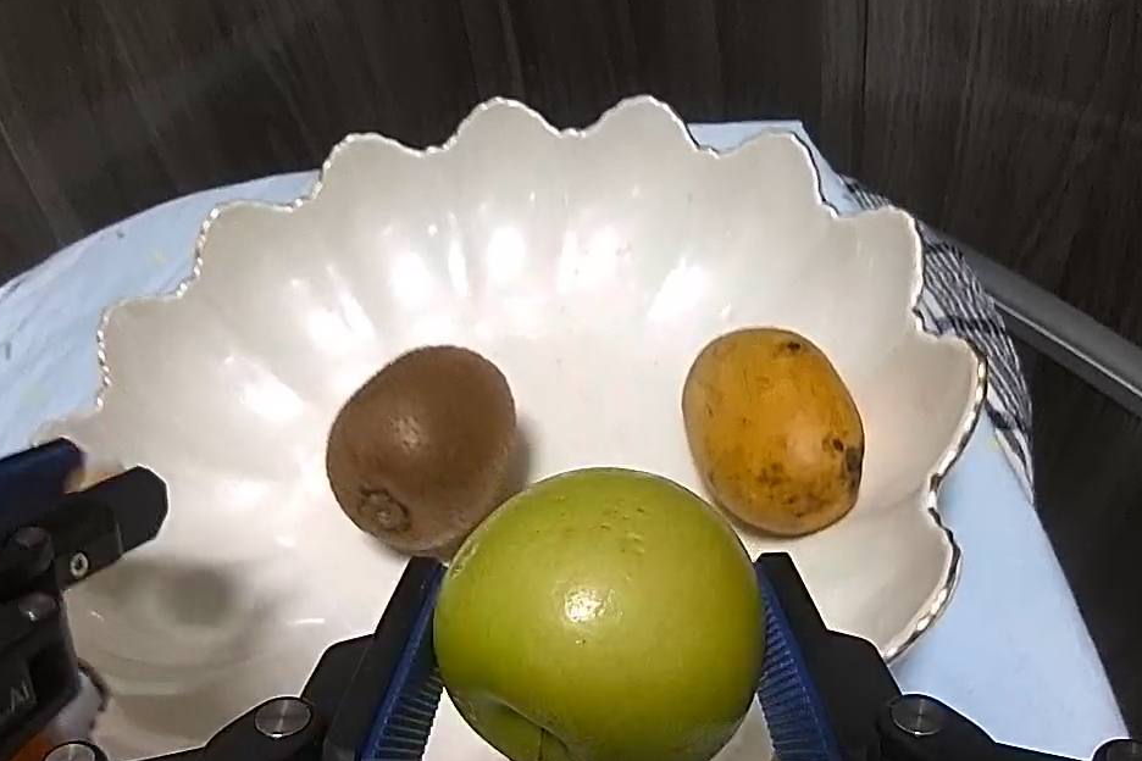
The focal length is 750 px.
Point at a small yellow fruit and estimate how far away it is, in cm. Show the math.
Pixel: (771, 418)
Edge pixels: (693, 457), (854, 404)
Span in pixels = sqrt((854 - 693)^2 + (457 - 404)^2) = 169 px
Physical span: about 4.8 cm
Depth = focal length * physical span / span in pixels = 750 * 4.8 / 169 = 21.3 cm
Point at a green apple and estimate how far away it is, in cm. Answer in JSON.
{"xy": [596, 633], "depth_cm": 8.8}
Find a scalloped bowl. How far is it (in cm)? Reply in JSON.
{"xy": [588, 259], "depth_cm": 30.1}
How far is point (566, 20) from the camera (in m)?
0.575
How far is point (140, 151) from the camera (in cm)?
50.0
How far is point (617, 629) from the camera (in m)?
0.088
